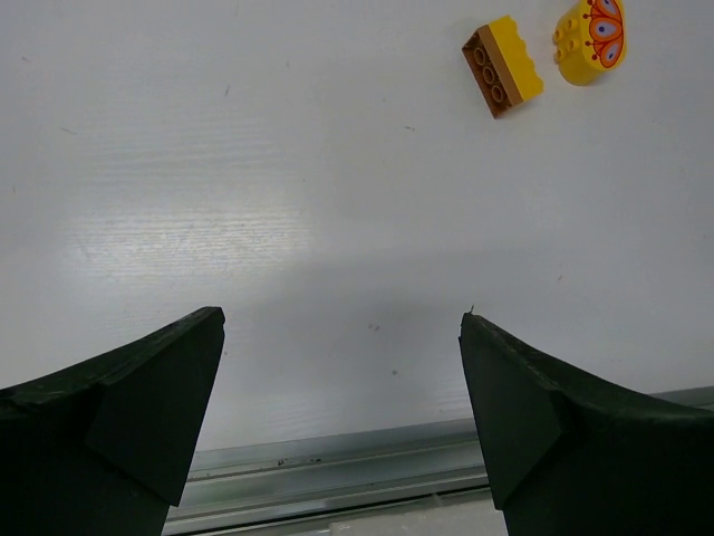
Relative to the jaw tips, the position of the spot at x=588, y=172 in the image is higher.
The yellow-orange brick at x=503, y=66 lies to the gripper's right.
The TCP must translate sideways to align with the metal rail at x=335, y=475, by 1 centimeter to the left.
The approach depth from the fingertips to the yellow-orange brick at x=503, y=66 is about 25 centimeters.
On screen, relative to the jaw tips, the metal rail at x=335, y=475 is lower.
